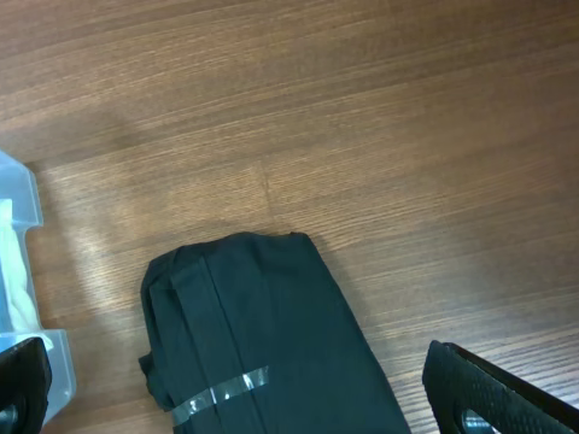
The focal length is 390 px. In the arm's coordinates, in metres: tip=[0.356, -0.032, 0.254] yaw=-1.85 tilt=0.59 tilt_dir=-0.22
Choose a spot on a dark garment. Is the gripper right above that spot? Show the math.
Dark garment: at (245, 306)
Spot straight below the gripper: (257, 303)
Error right in the image ≈ -0.009 m
Error up in the image ≈ -0.002 m
Image right, in the arm's axes = (cos(yaw), sin(yaw)) = (cos(-1.85), sin(-1.85)) = (-0.276, -0.961)
Image up, in the arm's axes = (-sin(yaw), cos(yaw)) = (0.961, -0.276)
Move = error right × image right + error up × image up = -0.009 × (-0.276, -0.961) + (-0.002) × (0.961, -0.276) = (0.001, 0.009) m
New position = tip + move = (0.356, -0.032) + (0.001, 0.009) = (0.357, -0.023) m
Length of the move = √(0.001² + 0.009²) = 0.009 m
Lined up (within 0.02 m)? 0.009 < 0.02, so yes
